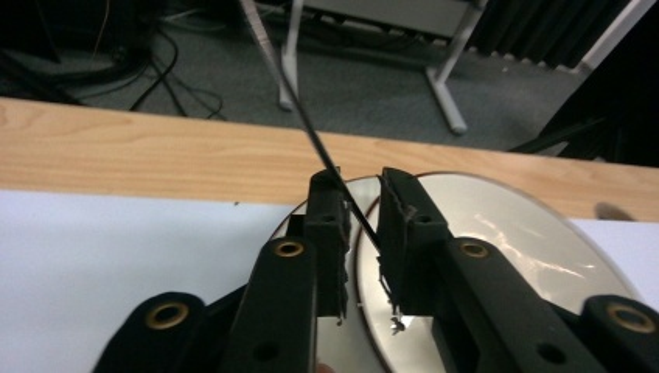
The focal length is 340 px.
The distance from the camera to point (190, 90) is 49 inches.
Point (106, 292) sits 6 inches from the camera.
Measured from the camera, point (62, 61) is 44 inches away.
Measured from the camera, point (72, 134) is 9 inches away.
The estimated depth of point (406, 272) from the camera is 3 inches.
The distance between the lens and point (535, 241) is 6 inches.
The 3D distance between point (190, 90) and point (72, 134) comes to 44 inches.
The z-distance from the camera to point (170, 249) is 7 inches.
